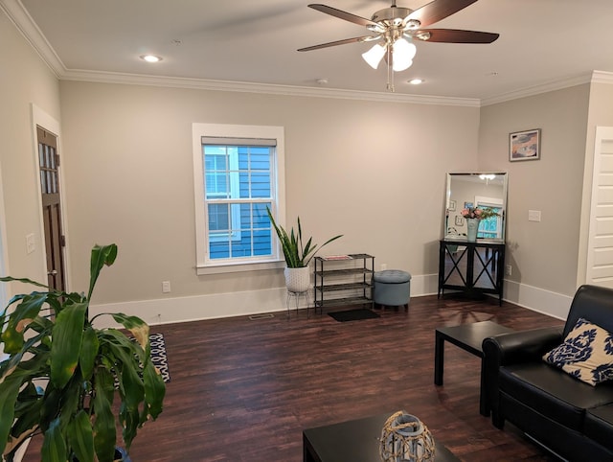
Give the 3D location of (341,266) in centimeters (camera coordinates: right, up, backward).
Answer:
(44, -45, -526)

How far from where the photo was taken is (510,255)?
17.6 ft

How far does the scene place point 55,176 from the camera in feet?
12.5

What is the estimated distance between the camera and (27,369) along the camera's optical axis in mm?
1364

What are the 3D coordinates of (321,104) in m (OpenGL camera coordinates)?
(0.18, 1.50, -5.02)

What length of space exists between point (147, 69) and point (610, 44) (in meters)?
4.01

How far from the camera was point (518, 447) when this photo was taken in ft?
7.87

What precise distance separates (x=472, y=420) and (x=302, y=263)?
8.32ft

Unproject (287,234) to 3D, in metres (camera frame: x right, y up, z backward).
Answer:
(-0.22, -0.04, -4.99)

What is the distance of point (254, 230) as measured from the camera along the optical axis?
5.00 m

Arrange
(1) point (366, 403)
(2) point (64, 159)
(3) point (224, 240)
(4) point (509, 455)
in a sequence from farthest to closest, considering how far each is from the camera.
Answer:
(3) point (224, 240) > (2) point (64, 159) > (1) point (366, 403) > (4) point (509, 455)

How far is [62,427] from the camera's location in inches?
49.9

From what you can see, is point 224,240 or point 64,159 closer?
point 64,159

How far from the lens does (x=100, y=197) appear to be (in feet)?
14.1

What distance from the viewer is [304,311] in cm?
504

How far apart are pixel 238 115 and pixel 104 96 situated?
1.35 metres

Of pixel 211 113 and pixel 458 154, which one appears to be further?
pixel 458 154

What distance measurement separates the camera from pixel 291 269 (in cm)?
470

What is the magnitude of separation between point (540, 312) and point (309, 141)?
3.35 metres

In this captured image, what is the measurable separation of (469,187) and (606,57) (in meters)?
2.17

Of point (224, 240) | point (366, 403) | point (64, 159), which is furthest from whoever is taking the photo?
point (224, 240)

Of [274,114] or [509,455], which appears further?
[274,114]

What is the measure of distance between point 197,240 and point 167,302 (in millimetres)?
755
